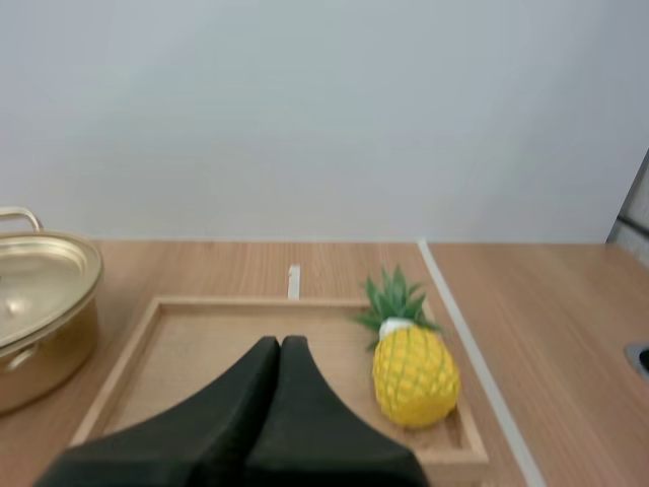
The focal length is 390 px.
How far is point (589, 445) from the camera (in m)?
0.278
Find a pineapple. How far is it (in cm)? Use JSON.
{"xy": [416, 374], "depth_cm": 25.0}
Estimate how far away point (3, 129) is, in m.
0.426
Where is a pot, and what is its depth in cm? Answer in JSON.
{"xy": [51, 269], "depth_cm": 32.4}
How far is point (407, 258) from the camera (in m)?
0.485
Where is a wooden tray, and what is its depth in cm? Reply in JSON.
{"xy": [188, 339], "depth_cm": 34.3}
